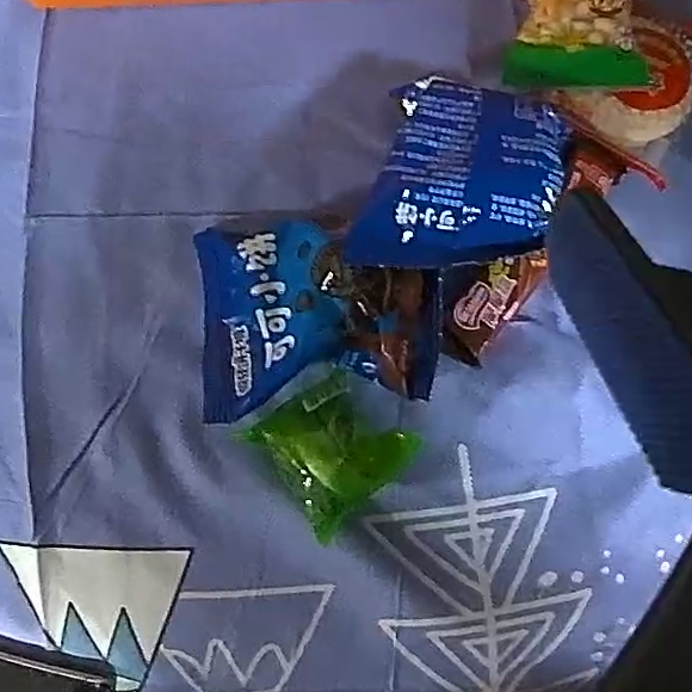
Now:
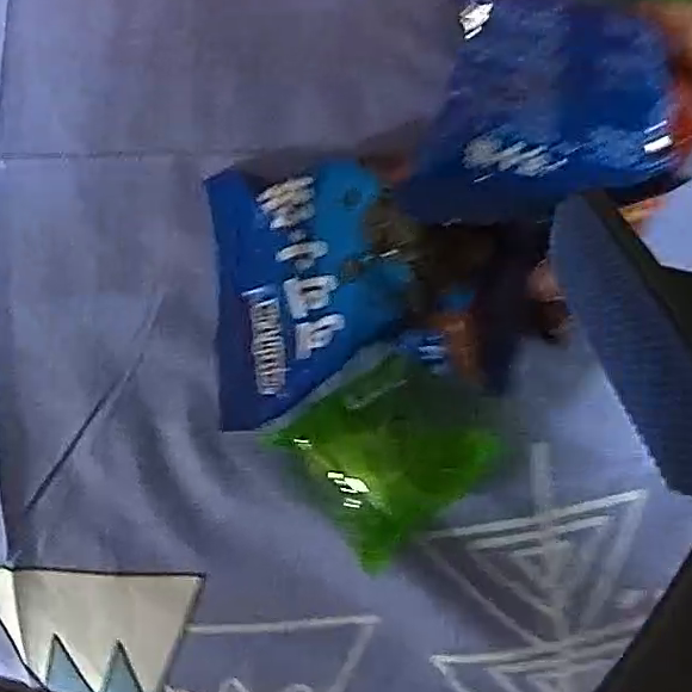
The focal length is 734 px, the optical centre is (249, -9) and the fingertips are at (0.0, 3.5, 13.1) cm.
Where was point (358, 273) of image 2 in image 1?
[309, 304]
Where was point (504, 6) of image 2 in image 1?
[430, 98]
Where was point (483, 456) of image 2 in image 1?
[410, 452]
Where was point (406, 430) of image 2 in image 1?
[348, 428]
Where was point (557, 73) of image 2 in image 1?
[470, 151]
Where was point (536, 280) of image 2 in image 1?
[458, 313]
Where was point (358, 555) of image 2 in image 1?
[314, 530]
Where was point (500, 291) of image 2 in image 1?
[425, 320]
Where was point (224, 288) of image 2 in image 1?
[209, 317]
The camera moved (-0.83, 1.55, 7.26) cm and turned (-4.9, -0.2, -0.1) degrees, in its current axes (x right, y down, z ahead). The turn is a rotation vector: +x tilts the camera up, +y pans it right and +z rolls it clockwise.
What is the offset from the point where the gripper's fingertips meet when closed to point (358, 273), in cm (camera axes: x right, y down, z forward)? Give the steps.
Match in image 1: (309, 304)
Lens distortion: significant, but it mostly cancels in the depth
Without the rotation = (309, 304) rotated by (4.9, 0.2, 0.1) degrees = (309, 232)
Shift in x = 309 - 358 = -49 px
Pixels from centre = 309 - 249 = 60 px
Depth = (focal length · move right - pixels from centre · move ahead) / shift = (734 · (-0.83) - 60 · 7.26) / (-49) = (-609.22 - 435.6) / (-49) = -1044.82 / (-49) = 21.3 cm
Right of the camera ≈ 3.4 cm
Down from the camera ≈ 8.7 cm
From the fingertips = (right, down, depth) - fingertips = (3.4, 8.7, 21.3) - (0.0, 3.5, 13.1) = (3.4, 5.2, 8.2) cm
Would the fingertips close on that exact spot? no
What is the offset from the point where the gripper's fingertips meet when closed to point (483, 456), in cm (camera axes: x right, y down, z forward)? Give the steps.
Match in image 1: (410, 452)
Lens distortion: significant, but it mostly cancels in the depth
Without the rotation = (410, 452) rotated by (4.9, 0.2, 0.1) degrees = (404, 369)
Shift in y = 369 - 456 = -87 px
Pixels from centre = 369 - (-9) = 378 px
Depth = (focal length · move down - pixels from centre · move ahead) / shift = (734 · 1.55 - 378 · 7.26) / (-87) = (1137.7 - 2744.28) / (-87) = -1606.58 / (-87) = 18.5 cm
Right of the camera ≈ 7.2 cm
Down from the camera ≈ 14.4 cm
From the fingertips = (right, down, depth) - fingertips = (7.2, 14.4, 18.5) - (0.0, 3.5, 13.1) = (7.2, 10.9, 5.4) cm
Would the fingertips close on that exact spot? no
